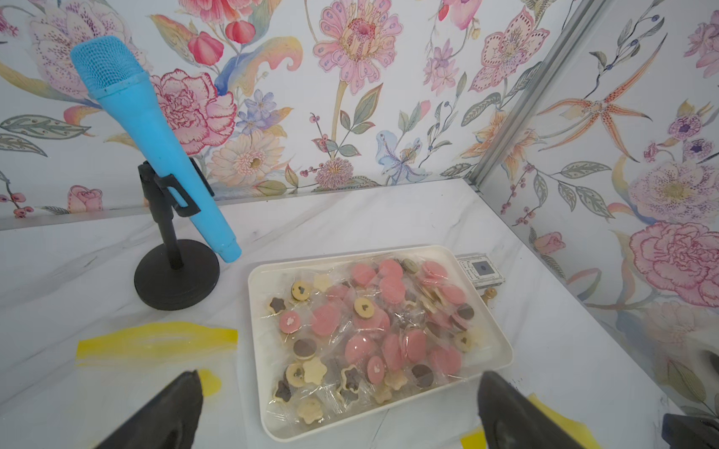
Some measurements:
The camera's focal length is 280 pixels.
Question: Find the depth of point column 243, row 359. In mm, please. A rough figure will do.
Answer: 357

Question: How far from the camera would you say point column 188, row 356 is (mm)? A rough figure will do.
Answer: 343

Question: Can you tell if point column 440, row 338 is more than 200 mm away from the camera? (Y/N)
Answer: Y

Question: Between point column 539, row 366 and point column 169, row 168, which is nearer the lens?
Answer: point column 169, row 168

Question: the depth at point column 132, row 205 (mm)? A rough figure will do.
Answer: 480

